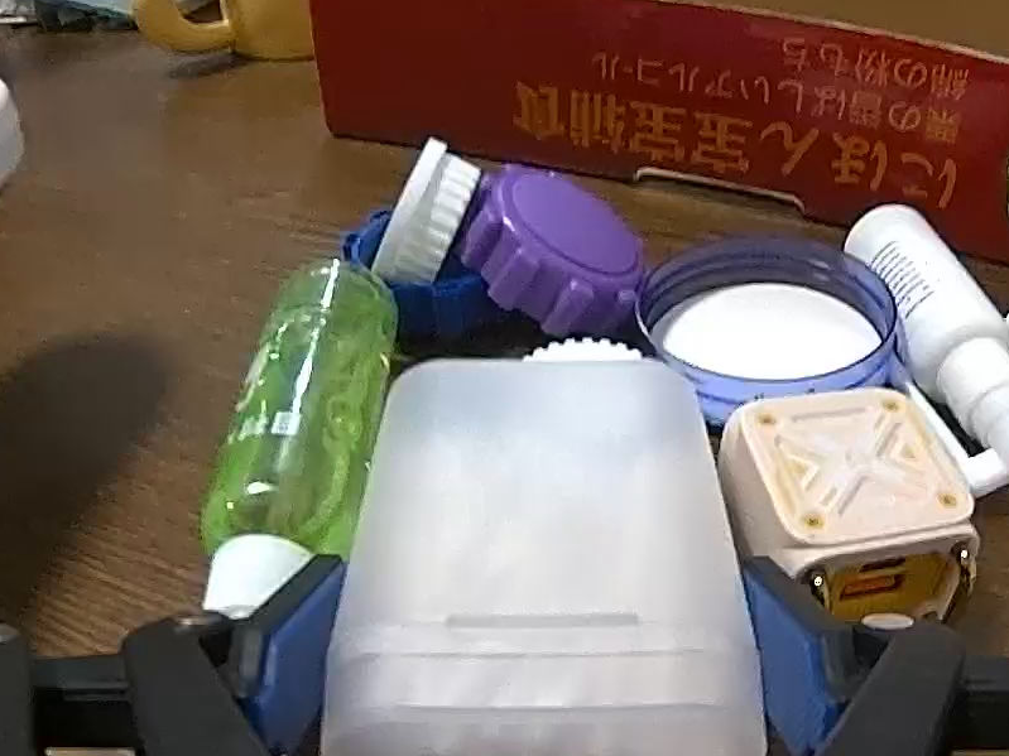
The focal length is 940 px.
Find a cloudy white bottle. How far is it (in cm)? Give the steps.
Location: (542, 555)
Edge pixels: (342, 589), (745, 589)
Size in the image = 745 - 342 = 403 px
Actual size ~ 5.4 cm
Depth = focal length * actual size / size in the image = 940 * 5.4 / 403 = 12.6 cm
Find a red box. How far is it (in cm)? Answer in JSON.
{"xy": [769, 126], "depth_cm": 29.1}
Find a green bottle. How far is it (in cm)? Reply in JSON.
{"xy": [302, 417], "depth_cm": 18.5}
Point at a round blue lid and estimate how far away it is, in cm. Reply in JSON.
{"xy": [769, 328], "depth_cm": 24.7}
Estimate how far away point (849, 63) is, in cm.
26.7
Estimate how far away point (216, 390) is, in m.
0.24
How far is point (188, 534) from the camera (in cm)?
19.7
